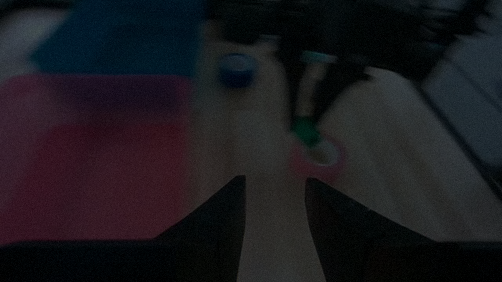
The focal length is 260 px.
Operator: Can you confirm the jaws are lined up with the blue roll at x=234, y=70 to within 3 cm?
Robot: no
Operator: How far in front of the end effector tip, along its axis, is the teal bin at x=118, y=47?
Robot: approx. 35.7 cm
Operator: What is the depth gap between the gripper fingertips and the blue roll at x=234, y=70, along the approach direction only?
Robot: approx. 29.3 cm
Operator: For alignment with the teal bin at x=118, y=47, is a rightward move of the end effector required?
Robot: no
